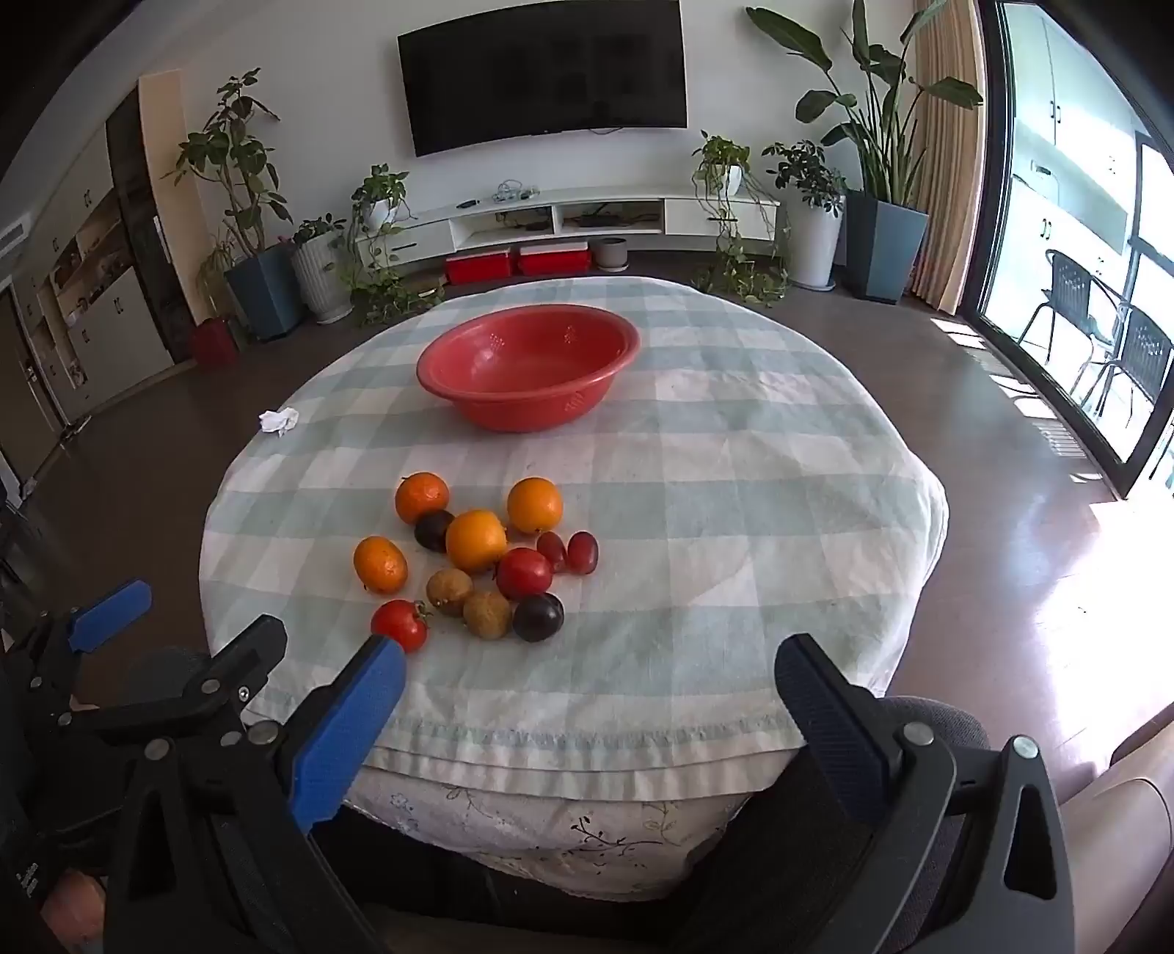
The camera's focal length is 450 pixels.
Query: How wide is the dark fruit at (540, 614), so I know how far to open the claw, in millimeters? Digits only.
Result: 28
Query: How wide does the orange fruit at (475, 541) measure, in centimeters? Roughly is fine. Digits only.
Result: 4
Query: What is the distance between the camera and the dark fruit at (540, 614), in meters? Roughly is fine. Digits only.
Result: 0.23
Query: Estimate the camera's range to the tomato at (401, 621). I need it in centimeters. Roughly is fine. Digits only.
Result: 23
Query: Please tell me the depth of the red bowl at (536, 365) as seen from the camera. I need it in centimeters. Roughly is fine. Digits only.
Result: 45
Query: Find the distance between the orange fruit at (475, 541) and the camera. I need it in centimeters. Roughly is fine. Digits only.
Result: 26
